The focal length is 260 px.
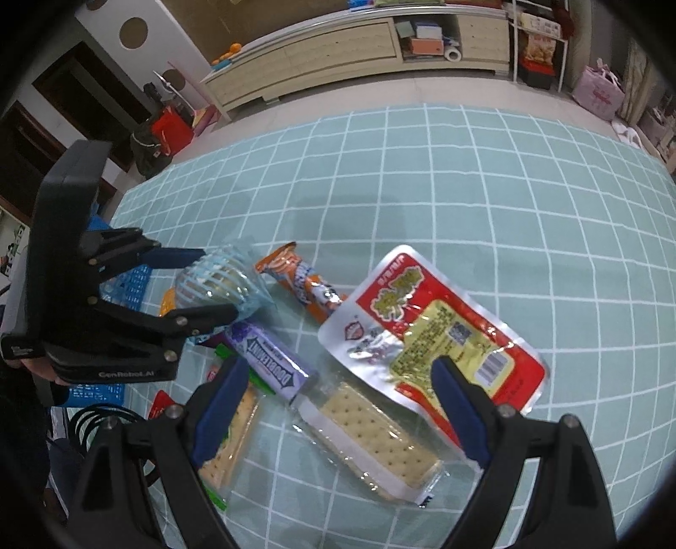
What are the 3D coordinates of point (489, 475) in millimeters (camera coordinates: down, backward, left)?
(47, -43, -37)

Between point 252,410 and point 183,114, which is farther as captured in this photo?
point 183,114

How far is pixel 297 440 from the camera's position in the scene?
0.139m

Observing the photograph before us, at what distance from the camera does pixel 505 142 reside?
172 mm

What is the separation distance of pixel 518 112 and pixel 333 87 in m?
1.287

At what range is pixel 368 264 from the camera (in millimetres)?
169

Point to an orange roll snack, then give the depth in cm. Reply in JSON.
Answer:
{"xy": [304, 286], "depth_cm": 15.6}

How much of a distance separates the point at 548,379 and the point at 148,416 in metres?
0.325

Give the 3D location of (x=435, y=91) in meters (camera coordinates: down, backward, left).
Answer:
(-0.883, -0.862, -0.429)

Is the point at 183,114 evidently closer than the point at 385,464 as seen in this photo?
No

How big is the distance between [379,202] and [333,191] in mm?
42

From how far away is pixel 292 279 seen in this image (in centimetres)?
16.1

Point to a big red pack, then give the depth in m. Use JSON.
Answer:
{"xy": [422, 322], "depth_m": 0.137}

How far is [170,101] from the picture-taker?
1203mm

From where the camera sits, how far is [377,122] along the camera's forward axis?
225 millimetres

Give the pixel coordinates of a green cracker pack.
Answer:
(232,436)

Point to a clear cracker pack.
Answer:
(371,436)

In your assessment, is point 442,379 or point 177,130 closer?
point 442,379

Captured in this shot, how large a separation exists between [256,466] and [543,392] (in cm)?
18.6

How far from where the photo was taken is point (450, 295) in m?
0.139

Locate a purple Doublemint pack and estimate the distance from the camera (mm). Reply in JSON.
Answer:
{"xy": [271, 363], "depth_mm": 148}

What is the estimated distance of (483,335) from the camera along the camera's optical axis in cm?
12.7
